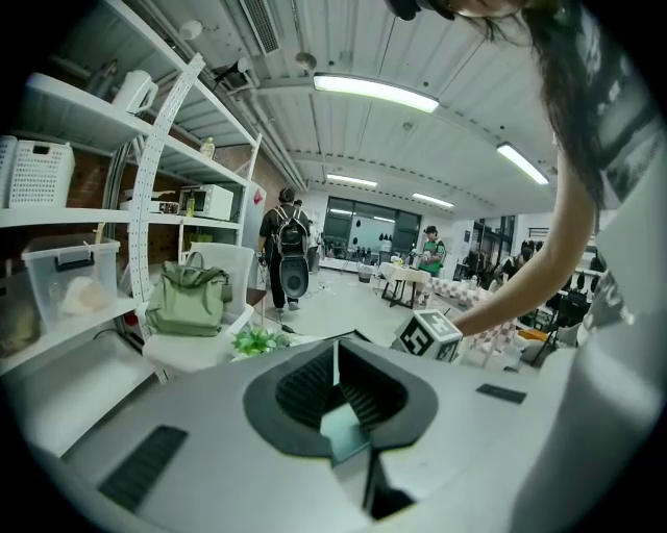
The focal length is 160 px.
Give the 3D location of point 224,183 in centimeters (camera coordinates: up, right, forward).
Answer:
(78.7, -106.7, 124.9)

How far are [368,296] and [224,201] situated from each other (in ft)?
9.024

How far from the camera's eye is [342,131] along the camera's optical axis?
217.7 cm

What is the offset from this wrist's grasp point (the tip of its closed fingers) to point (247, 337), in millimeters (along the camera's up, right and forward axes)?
(-127, -220, 225)

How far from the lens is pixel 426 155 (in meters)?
2.263

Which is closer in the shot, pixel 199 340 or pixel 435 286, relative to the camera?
pixel 199 340

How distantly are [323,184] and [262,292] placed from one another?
3911mm

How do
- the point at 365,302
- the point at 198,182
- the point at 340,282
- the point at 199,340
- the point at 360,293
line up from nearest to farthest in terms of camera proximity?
the point at 199,340 < the point at 198,182 < the point at 365,302 < the point at 360,293 < the point at 340,282

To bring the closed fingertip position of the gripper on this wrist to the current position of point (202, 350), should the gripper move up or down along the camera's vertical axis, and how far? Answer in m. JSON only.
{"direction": "down", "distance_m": 0.341}

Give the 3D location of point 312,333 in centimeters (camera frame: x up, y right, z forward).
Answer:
(-74.0, -23.3, 157.8)

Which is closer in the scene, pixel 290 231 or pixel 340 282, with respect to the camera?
pixel 290 231

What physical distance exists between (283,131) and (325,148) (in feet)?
2.929

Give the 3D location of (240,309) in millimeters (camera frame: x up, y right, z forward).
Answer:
(-252, -518, 775)

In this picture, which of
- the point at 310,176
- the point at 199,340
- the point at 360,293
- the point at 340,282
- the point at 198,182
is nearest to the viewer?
the point at 199,340

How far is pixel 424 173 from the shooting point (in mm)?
2873

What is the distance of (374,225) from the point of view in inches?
171.30

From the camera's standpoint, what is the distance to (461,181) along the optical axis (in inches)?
104.29

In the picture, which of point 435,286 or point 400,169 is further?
point 400,169

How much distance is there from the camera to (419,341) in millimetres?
201

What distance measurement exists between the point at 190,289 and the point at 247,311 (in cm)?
36.4

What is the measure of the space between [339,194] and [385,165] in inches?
64.23

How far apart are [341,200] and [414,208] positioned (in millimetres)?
2150

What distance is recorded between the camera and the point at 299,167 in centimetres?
365.6

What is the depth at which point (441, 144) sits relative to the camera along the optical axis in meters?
1.832

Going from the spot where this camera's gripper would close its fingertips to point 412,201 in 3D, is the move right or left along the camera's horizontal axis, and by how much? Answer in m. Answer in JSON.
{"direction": "right", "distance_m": 2.275}

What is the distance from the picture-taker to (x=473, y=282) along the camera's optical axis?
1263mm

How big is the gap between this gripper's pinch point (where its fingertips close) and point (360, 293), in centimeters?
311.8
